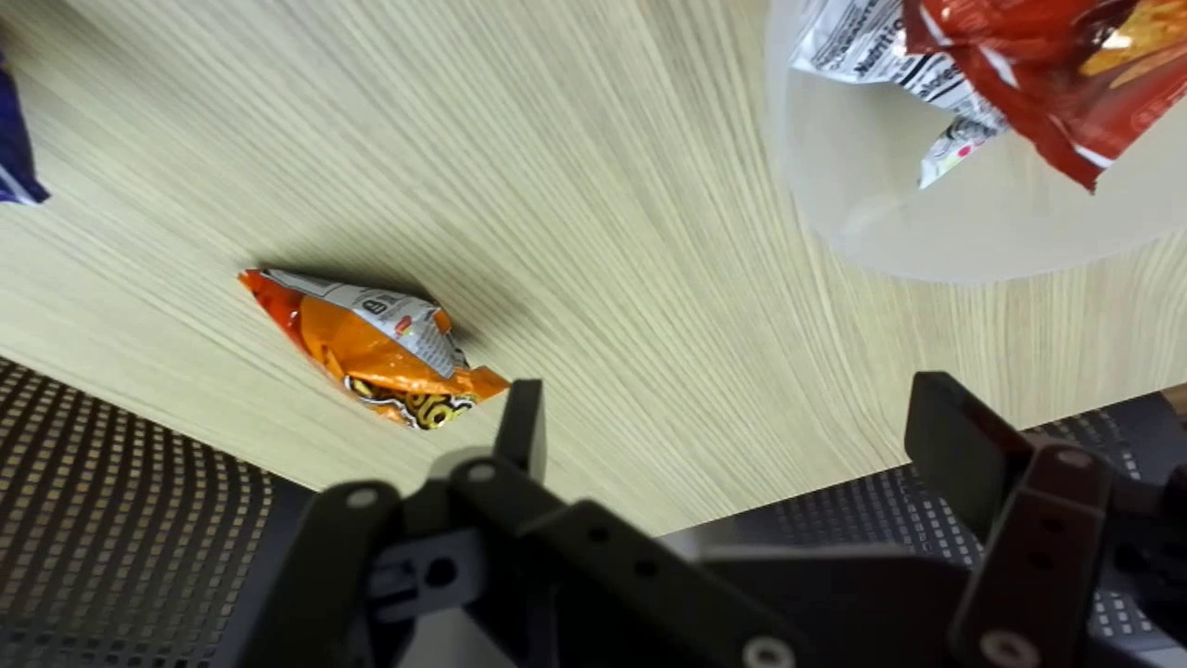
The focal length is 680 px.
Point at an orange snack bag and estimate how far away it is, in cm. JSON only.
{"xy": [379, 343], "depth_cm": 31.3}
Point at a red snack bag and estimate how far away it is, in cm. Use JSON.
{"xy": [1047, 74], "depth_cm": 17.4}
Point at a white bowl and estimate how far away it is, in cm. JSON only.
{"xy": [964, 236], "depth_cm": 26.3}
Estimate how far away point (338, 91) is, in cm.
26.4
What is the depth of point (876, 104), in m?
0.271
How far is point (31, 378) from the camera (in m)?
0.623
